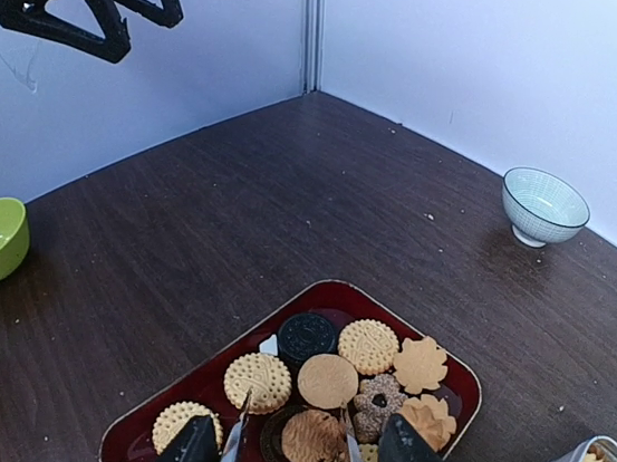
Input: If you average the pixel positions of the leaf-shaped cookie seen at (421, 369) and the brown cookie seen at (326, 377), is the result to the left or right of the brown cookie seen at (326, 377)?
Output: Right
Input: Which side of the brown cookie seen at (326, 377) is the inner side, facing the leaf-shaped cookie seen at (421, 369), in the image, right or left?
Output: Right
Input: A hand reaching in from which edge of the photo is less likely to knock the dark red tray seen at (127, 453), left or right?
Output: Right
